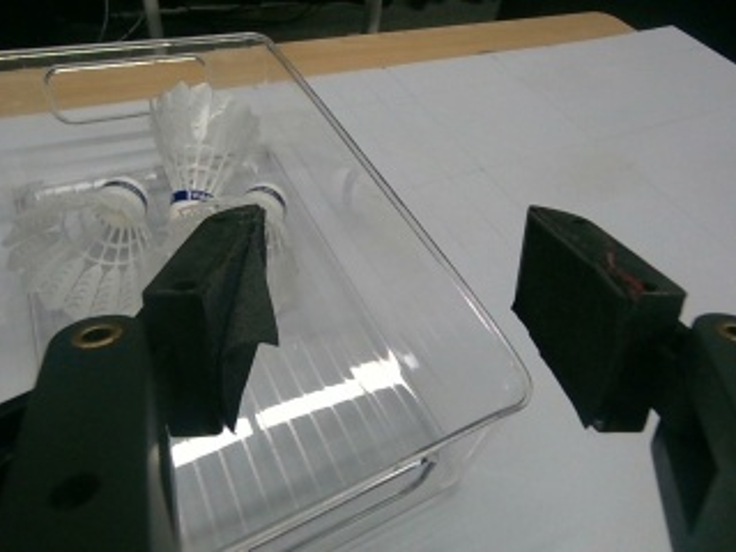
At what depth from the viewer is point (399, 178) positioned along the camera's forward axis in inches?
13.63

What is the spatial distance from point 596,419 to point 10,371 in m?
0.23

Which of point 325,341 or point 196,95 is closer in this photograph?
point 325,341

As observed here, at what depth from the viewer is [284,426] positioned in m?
0.22

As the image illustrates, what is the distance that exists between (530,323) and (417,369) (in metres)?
0.14

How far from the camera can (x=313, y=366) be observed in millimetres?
239

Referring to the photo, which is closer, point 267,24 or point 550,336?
point 550,336

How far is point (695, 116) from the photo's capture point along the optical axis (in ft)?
1.57

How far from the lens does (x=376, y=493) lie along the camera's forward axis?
15.8 cm

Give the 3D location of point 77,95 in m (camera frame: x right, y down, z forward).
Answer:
(-0.210, -0.131, 0.356)

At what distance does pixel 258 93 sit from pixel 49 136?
14.0 centimetres

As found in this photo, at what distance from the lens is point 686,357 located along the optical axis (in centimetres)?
7.5

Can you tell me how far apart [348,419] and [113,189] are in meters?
0.17

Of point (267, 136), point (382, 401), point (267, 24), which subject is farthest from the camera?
point (267, 24)

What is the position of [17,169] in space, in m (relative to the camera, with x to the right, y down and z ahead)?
(-0.212, -0.065, 0.298)

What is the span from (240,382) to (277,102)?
0.25 m

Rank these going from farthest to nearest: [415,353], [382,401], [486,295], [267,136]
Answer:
[267,136]
[486,295]
[415,353]
[382,401]

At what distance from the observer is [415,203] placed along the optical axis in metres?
0.33

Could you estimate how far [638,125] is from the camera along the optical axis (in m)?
0.45

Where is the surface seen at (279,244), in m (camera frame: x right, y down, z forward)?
(-0.047, -0.016, 0.264)

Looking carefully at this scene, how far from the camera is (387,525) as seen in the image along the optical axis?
0.20 metres

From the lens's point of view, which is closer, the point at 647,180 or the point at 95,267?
the point at 95,267

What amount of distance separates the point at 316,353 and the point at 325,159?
0.11 metres
